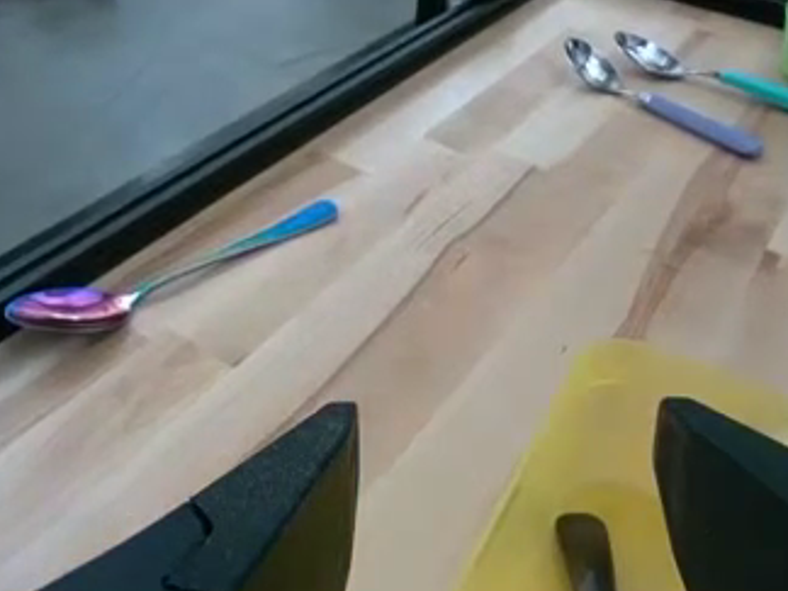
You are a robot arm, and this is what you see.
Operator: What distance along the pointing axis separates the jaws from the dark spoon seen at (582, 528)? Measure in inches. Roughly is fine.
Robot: approximately 6 in
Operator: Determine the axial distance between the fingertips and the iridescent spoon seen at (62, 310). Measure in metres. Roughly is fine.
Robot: approximately 0.23 m
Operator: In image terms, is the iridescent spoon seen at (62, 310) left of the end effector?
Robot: yes
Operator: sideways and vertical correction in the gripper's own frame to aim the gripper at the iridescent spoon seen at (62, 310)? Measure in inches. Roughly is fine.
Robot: left: 7 in, then down: 3 in
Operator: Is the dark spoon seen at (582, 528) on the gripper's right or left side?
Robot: right
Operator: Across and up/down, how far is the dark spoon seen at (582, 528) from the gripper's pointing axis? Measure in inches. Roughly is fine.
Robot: right: 2 in, then down: 5 in
